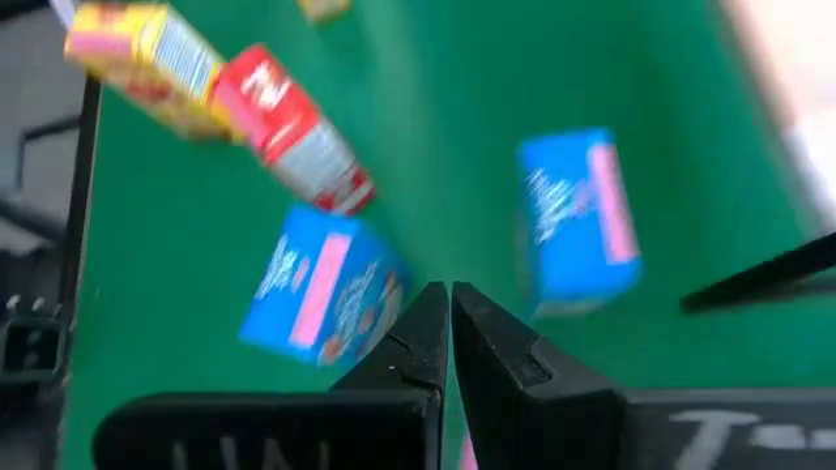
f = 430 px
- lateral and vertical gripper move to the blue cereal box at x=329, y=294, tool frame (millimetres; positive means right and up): (-50, -42)
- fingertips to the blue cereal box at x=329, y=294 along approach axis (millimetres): 83
